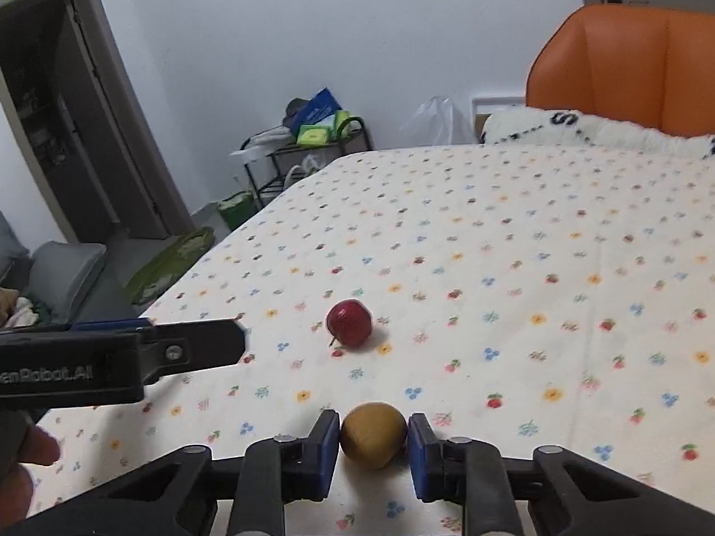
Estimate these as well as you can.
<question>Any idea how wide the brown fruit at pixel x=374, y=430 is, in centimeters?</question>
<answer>Roughly 2 centimeters.</answer>
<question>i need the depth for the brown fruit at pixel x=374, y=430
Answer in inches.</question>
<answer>Its depth is about 6 inches.</answer>
